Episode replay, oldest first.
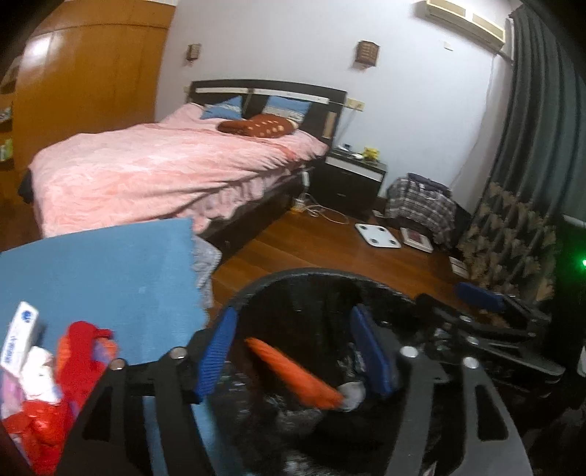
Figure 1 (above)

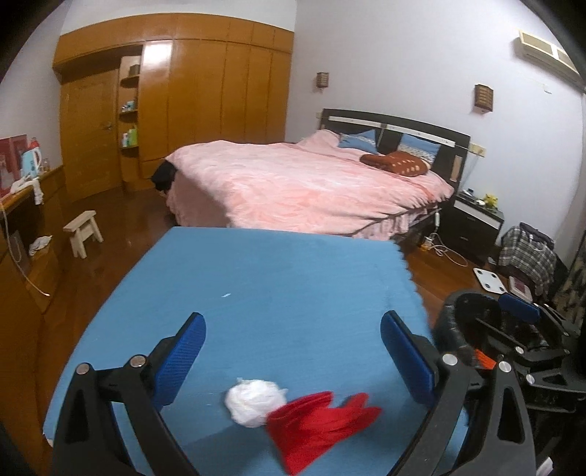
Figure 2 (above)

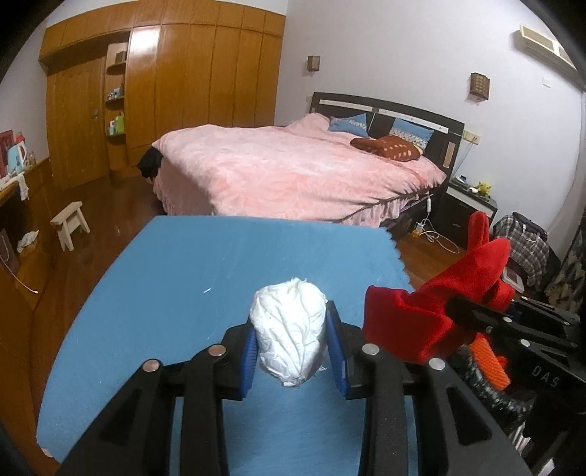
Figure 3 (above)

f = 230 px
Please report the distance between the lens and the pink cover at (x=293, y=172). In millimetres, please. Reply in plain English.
The range from the camera to the pink cover at (x=293, y=172) is 755 millimetres.
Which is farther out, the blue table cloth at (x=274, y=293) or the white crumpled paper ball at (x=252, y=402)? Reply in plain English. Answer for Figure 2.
Of the pair the blue table cloth at (x=274, y=293) and the white crumpled paper ball at (x=252, y=402), the one farther out is the blue table cloth.
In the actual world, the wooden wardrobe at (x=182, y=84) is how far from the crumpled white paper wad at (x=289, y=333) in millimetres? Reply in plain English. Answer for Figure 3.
The real-world distance between the wooden wardrobe at (x=182, y=84) and the crumpled white paper wad at (x=289, y=333) is approximately 3204 millimetres.
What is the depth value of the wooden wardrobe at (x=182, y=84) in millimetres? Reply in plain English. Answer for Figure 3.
From where the picture was taken, the wooden wardrobe at (x=182, y=84) is about 2018 millimetres away.
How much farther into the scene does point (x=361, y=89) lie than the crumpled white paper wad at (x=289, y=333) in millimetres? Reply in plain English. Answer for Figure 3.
The distance from the camera to point (x=361, y=89) minus the distance to the crumpled white paper wad at (x=289, y=333) comes out to 1929 millimetres.
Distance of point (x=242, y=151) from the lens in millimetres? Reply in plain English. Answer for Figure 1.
The distance between the lens and point (x=242, y=151) is 985 millimetres.
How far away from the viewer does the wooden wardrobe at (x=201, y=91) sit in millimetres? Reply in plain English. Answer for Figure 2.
The wooden wardrobe at (x=201, y=91) has a depth from the camera of 2249 millimetres.
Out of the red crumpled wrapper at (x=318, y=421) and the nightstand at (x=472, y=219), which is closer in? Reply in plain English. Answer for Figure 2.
The red crumpled wrapper at (x=318, y=421) and the nightstand at (x=472, y=219) differ in depth, and the closer of them is the red crumpled wrapper.
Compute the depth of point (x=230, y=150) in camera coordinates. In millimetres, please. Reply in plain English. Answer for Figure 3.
The camera sees point (x=230, y=150) at a depth of 884 millimetres.
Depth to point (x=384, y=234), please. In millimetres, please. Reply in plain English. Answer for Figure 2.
The camera depth at point (x=384, y=234) is 1039 millimetres.
